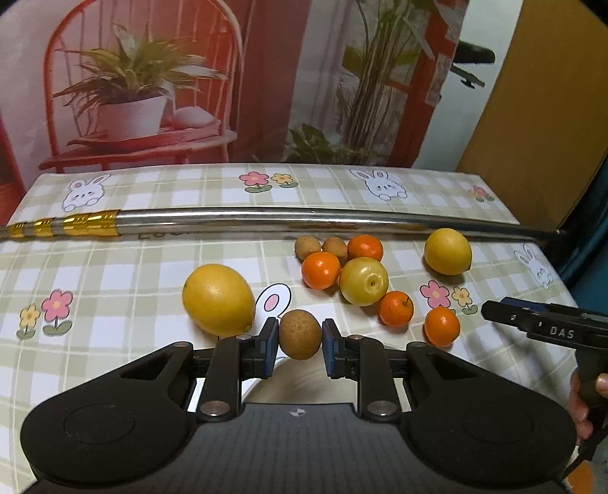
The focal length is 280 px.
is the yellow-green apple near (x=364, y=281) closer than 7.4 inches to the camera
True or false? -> false
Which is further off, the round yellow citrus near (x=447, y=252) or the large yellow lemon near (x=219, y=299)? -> the round yellow citrus
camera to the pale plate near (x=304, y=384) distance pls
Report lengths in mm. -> 199 millimeters
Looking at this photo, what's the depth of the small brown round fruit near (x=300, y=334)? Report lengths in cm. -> 13.4 centimeters
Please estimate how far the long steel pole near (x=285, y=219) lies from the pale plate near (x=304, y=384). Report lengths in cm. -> 16.8 centimeters
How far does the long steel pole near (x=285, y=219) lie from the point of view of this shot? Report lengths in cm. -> 29.7 centimeters
